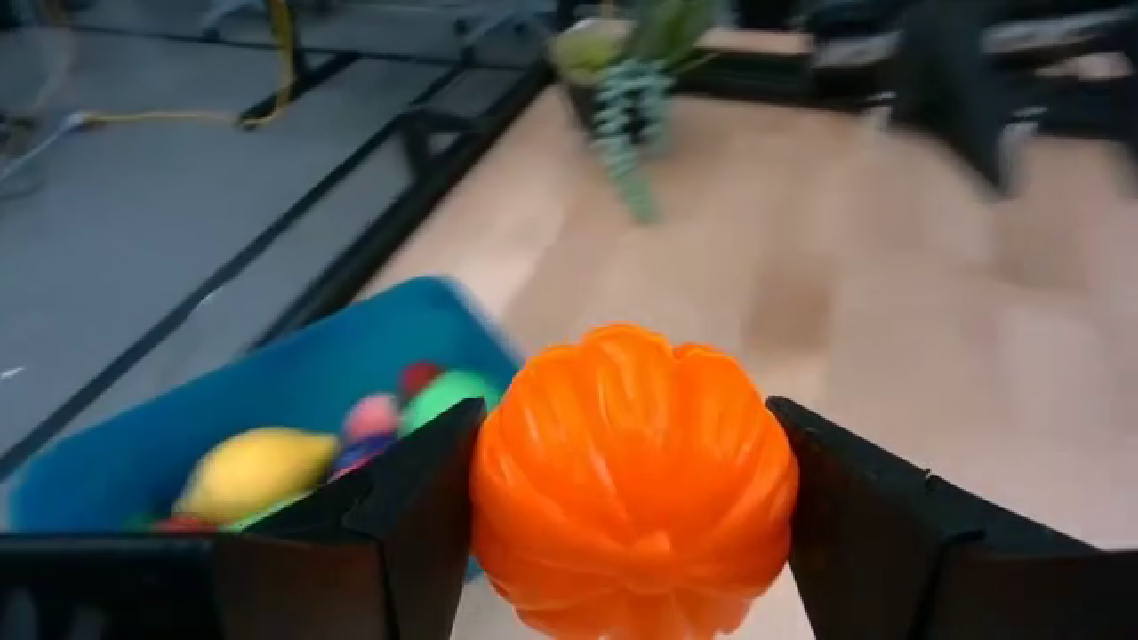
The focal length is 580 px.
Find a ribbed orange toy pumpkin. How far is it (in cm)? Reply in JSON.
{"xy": [633, 480], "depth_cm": 7.4}
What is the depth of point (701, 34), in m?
0.43
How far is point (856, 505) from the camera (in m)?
0.07
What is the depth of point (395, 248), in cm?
40.5
